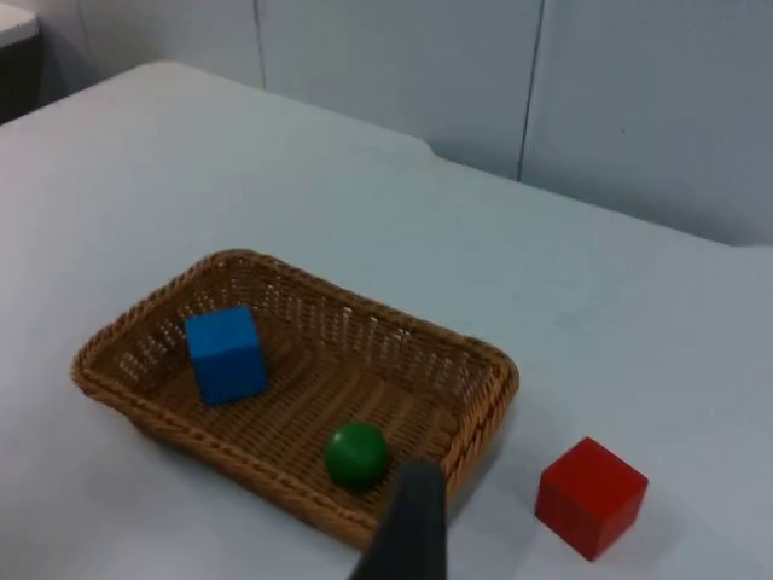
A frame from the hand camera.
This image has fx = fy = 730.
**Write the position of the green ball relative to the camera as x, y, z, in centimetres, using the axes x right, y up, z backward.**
-2.0, -9.7, -49.8

